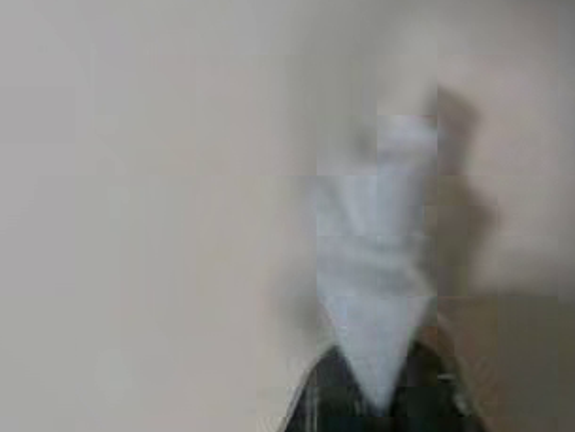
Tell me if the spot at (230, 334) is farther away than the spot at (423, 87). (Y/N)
Y.
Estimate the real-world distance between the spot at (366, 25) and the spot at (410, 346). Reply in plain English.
About 0.047 metres, straight-line.
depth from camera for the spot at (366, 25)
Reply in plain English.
Looks like 0.108 metres.
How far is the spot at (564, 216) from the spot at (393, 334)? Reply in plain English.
The distance is about 0.028 metres.
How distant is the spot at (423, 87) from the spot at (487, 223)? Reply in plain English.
They're about 0.020 metres apart.
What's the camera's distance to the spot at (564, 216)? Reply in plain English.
0.096 metres.
